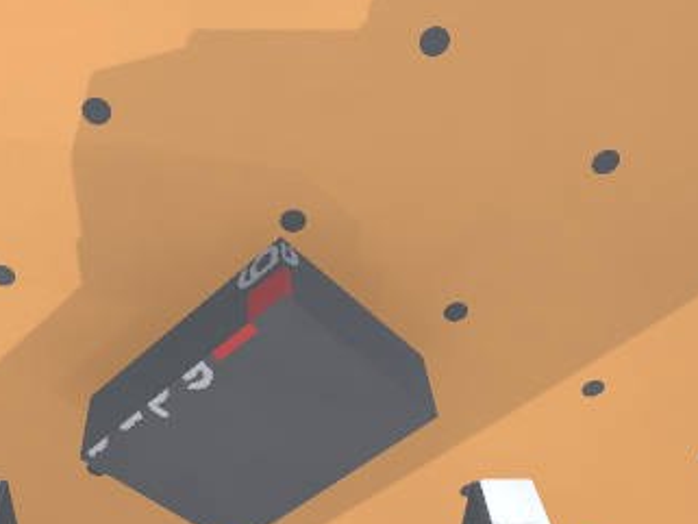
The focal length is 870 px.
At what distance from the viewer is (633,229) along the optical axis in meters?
0.184

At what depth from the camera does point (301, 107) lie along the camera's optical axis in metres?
0.160

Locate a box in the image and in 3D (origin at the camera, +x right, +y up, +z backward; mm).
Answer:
(257, 401), at (-18, -28, -173)

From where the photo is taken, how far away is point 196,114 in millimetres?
159

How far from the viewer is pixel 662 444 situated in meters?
0.223
